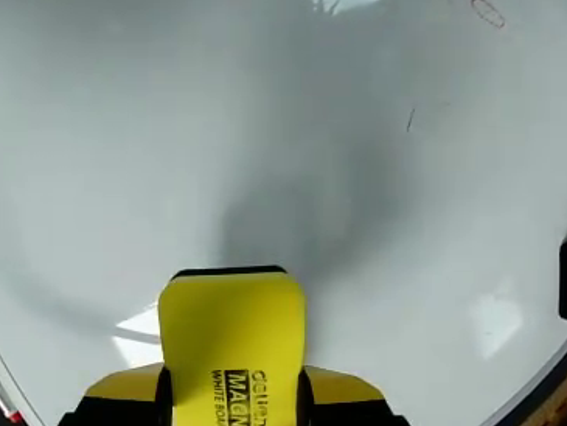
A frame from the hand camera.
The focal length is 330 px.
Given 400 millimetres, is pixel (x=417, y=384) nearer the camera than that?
Yes.

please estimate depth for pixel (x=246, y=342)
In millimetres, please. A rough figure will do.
Approximately 94 millimetres.

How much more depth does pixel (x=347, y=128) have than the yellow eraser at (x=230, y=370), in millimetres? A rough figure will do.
Approximately 96 millimetres.

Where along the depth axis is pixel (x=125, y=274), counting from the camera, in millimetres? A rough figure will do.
Approximately 170 millimetres.

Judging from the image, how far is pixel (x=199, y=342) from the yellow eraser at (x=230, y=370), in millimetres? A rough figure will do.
Approximately 13 millimetres.

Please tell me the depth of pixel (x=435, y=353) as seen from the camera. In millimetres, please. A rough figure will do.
Approximately 196 millimetres.

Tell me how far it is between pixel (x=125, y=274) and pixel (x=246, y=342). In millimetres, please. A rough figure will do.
Approximately 111 millimetres.

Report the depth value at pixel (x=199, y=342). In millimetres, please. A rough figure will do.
Approximately 92 millimetres.

